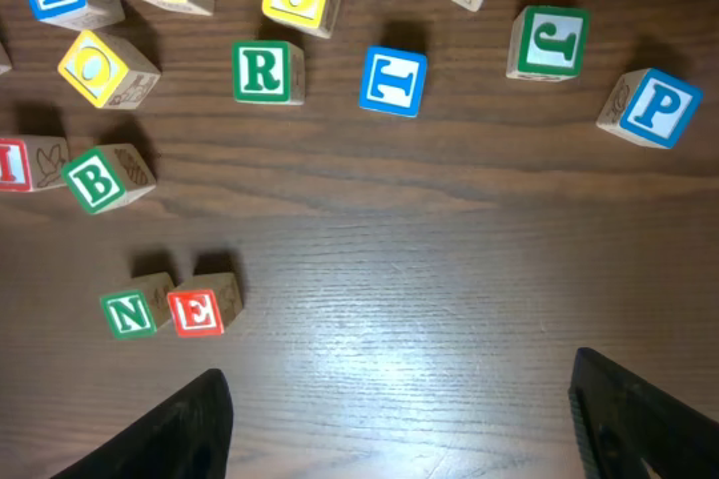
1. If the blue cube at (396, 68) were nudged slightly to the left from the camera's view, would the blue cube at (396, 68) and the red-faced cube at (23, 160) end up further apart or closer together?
closer together
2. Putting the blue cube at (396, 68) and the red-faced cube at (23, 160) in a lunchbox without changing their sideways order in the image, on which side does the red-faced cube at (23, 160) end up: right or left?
left
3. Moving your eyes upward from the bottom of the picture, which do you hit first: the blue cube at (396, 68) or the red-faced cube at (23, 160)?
the red-faced cube
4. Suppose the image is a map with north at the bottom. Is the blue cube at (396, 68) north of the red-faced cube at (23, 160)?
no
